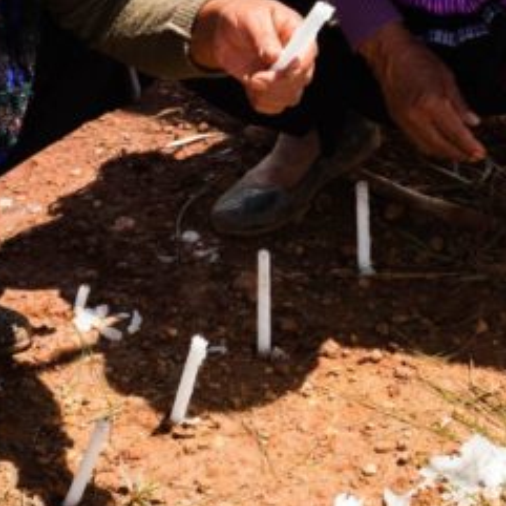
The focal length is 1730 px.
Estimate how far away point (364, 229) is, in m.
2.633
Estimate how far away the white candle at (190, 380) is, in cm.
226.0
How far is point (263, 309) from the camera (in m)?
2.416
